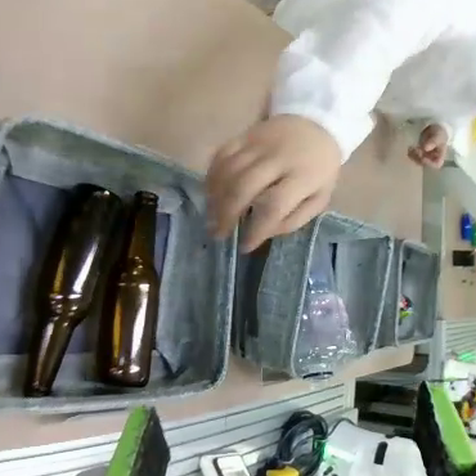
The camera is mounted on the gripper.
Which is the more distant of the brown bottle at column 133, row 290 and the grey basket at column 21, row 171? the brown bottle
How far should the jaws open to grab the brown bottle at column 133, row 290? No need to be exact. 0.05 m
